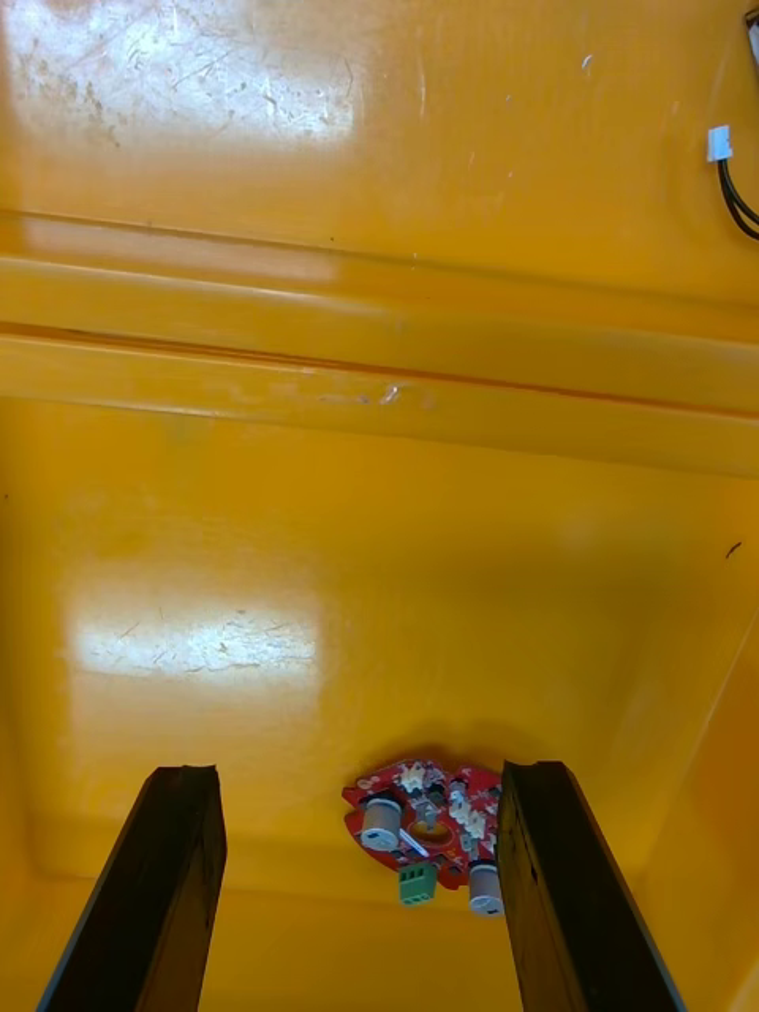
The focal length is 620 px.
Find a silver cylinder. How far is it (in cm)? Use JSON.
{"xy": [380, 819], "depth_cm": 26.2}
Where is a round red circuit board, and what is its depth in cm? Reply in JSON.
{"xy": [451, 824], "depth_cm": 26.8}
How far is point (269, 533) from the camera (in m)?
0.229
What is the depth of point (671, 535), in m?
0.226
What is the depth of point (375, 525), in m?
0.226
